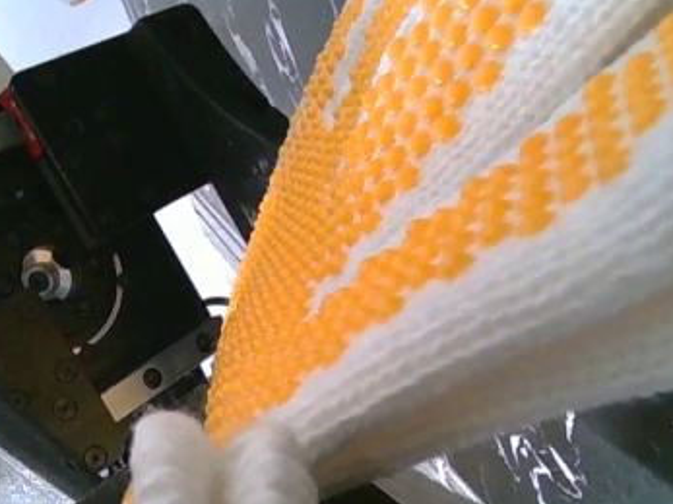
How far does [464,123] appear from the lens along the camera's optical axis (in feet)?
0.32

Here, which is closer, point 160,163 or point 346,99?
point 346,99

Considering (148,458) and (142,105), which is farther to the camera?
(142,105)

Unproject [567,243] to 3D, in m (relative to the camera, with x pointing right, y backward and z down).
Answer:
(0.022, -0.075, -0.001)

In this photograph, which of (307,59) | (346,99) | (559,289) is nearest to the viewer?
(559,289)

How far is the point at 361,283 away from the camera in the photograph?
9.4 centimetres

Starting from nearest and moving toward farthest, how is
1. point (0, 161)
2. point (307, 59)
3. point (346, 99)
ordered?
1. point (346, 99)
2. point (0, 161)
3. point (307, 59)

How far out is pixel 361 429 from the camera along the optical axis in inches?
3.32

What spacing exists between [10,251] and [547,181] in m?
0.16

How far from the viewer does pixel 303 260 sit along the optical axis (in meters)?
0.11

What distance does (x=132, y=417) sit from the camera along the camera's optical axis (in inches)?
8.02

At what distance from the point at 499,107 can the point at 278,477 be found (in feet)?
0.17

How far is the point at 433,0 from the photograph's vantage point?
10.9cm

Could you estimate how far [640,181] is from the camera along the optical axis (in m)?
0.07

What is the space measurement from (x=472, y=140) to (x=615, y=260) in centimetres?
2.8

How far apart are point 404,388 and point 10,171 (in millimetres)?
159

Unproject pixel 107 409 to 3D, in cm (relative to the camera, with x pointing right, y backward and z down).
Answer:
(-6.0, -19.1, 4.1)

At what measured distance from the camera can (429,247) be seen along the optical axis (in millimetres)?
87

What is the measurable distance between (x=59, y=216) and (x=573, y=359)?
0.17 metres

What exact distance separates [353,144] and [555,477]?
0.16 meters

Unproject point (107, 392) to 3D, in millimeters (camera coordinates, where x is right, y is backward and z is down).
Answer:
(-62, -199, 38)

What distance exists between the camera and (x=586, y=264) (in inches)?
2.91
